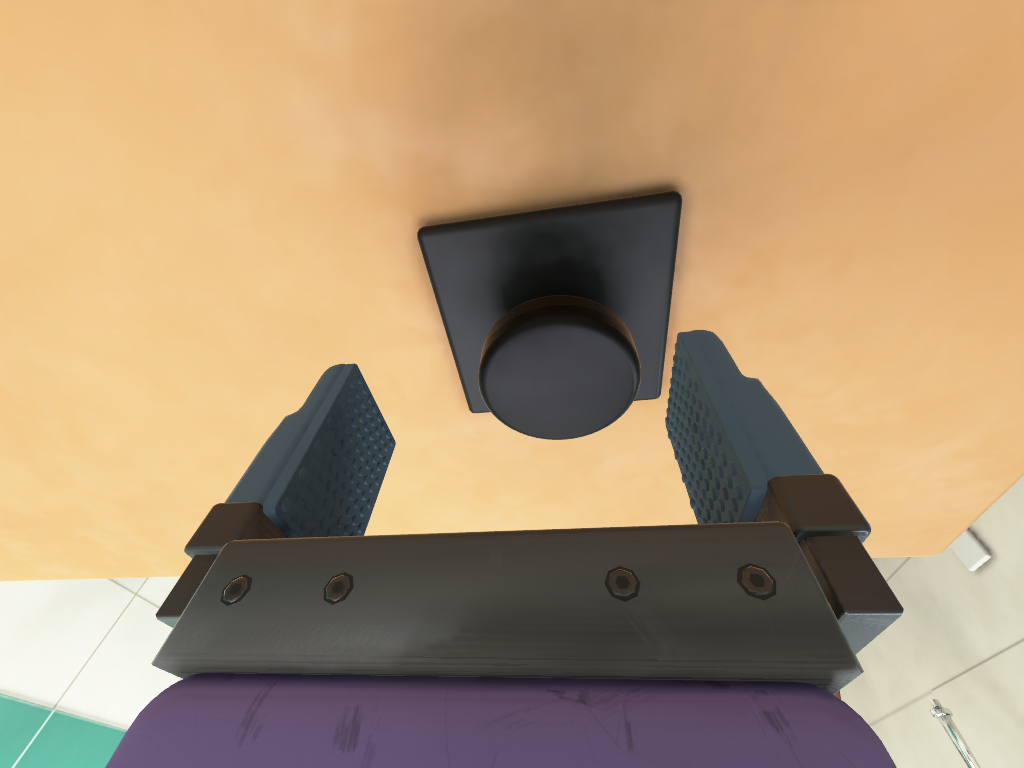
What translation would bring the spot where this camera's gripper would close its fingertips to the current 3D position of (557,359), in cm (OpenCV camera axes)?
(1.6, -1.3, 2.3)

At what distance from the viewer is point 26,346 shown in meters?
0.230

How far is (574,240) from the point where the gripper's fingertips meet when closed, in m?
0.078

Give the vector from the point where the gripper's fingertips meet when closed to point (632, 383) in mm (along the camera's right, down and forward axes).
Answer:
(46, -4, 28)

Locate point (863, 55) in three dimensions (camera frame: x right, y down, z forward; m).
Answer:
(0.116, -0.108, 0.134)

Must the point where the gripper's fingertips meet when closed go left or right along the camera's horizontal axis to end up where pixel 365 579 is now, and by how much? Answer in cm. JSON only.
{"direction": "left", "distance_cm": 2.5}

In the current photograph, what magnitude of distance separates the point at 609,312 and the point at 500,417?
63 millimetres

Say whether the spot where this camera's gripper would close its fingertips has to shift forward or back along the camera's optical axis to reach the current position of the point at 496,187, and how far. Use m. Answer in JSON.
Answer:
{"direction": "forward", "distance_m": 0.034}

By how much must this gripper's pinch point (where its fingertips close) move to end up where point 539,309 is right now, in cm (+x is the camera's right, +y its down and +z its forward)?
(0.8, -3.1, 1.8)

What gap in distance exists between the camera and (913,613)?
137.3 centimetres

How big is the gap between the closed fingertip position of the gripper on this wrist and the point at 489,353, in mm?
30

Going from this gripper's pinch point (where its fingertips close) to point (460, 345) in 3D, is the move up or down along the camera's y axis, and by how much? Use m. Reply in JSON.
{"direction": "up", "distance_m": 0.023}

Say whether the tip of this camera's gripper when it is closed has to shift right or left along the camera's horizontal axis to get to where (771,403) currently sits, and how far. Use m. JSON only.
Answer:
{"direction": "right", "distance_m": 0.054}

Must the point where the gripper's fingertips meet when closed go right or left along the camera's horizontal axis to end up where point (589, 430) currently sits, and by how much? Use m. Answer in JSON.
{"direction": "right", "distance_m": 0.032}

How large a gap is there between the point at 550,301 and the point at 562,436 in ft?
0.205

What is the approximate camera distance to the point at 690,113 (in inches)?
5.75

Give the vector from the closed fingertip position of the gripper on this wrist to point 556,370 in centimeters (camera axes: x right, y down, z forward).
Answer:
(1.6, -0.9, 2.6)

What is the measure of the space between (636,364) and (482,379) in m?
0.060

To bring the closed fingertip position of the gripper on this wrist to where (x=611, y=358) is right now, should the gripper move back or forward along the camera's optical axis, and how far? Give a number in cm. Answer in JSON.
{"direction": "forward", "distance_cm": 2.1}

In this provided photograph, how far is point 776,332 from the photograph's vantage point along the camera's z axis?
20.3 cm
